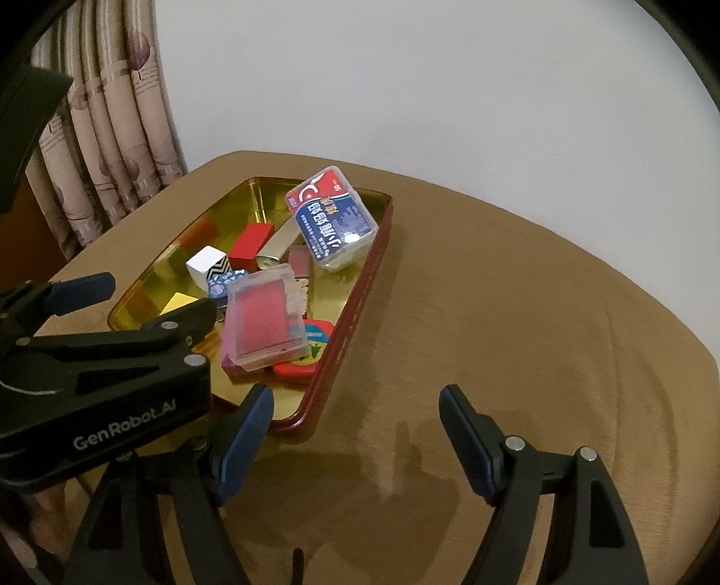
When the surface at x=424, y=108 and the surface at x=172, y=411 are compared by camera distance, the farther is the surface at x=424, y=108.
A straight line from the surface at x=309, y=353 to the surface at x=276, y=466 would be 8.6 cm long.
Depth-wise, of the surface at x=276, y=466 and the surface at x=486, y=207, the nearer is the surface at x=276, y=466.
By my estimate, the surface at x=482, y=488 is 6.5 cm from the camera.
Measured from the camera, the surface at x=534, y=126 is 25.6 cm away.
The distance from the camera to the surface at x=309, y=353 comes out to 18.3 cm.
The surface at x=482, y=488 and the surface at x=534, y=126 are 40.6 cm apart.
